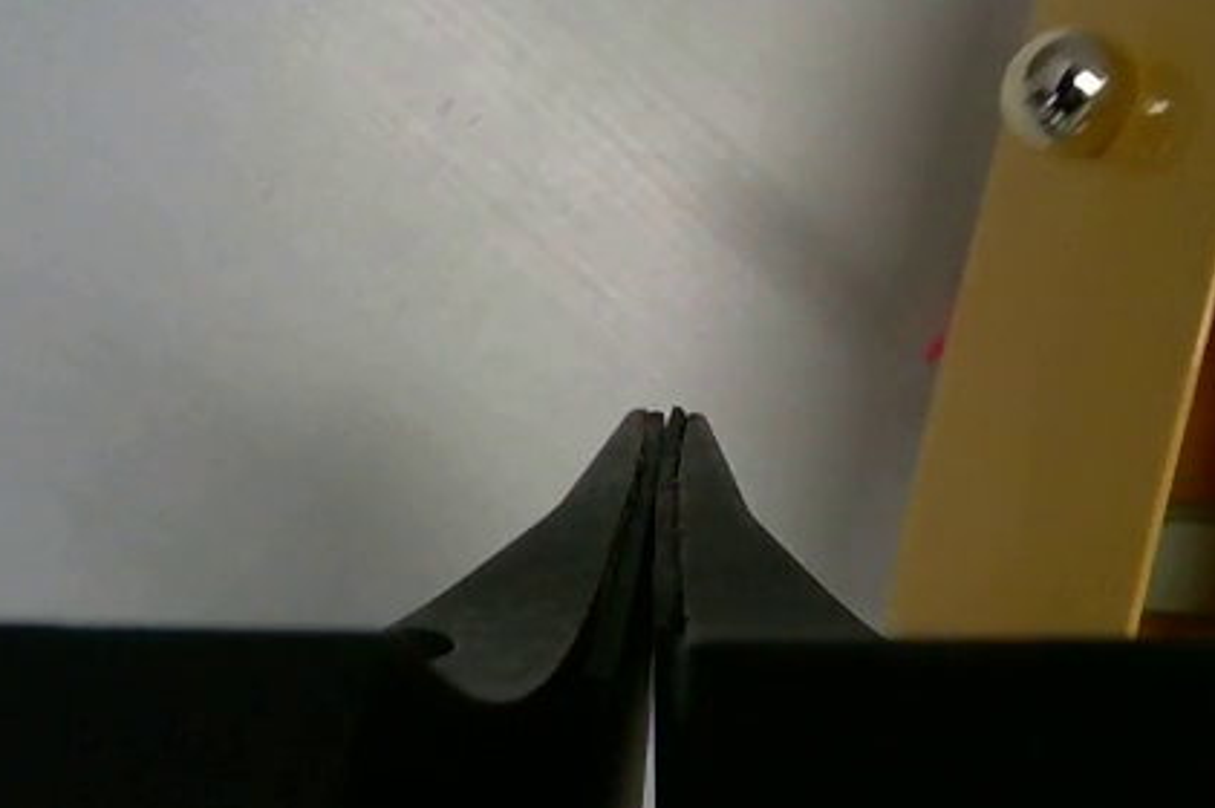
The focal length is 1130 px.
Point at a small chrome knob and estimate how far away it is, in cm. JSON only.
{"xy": [1063, 88], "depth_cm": 19.3}
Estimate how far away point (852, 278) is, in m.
0.333
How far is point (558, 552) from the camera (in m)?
0.097
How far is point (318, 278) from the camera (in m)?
0.301
